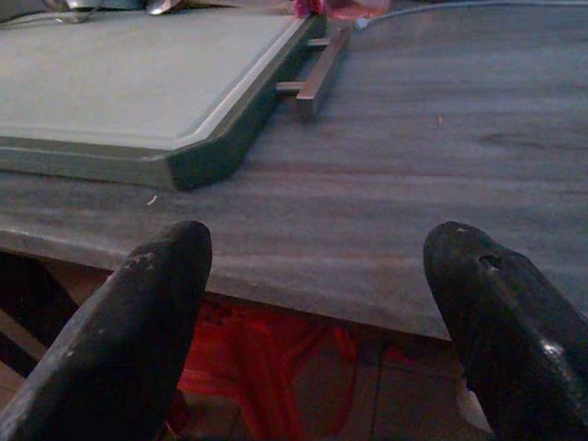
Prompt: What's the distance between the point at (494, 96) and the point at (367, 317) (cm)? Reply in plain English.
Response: The straight-line distance between the point at (494, 96) and the point at (367, 317) is 16.4 cm.

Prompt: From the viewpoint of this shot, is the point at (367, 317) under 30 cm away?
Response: yep

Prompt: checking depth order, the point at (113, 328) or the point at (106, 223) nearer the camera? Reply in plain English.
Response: Between the point at (113, 328) and the point at (106, 223), the one closer to the camera is the point at (113, 328).

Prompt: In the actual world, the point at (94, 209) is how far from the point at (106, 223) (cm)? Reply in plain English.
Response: The direct distance between the point at (94, 209) and the point at (106, 223) works out to 1.3 cm.

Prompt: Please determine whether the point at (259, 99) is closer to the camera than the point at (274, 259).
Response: nope

